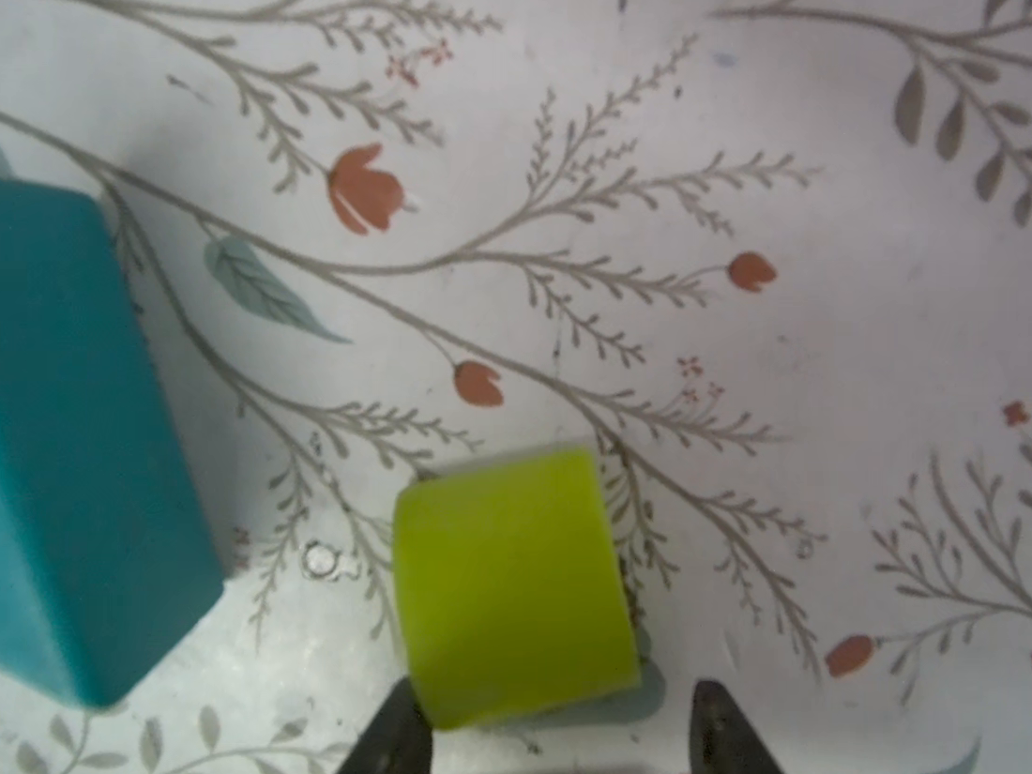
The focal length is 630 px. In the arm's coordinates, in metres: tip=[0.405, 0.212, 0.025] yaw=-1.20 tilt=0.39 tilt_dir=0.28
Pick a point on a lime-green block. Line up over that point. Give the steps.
Lime-green block: pixel (508, 586)
Where the gripper would land: (562, 689)
Error right in the image ≈ -0.008 m
Error up in the image ≈ 0.024 m
Image right, in the arm's axes = (cos(yaw), sin(yaw)) = (cos(-1.20), sin(-1.20)) = (0.362, -0.932)
Image up, in the arm's axes = (-sin(yaw), cos(yaw)) = (0.932, 0.362)
Move = error right × image right + error up × image up = -0.008 × (0.362, -0.932) + 0.024 × (0.932, 0.362) = (0.019, 0.016) m
New position = tip + move = (0.405, 0.212) + (0.019, 0.016) = (0.424, 0.228) m
Length of the move = √(0.019² + 0.016²) = 0.025 m
Lined up already (within 0.02 m)? 0.025 ≥ 0.02, so no
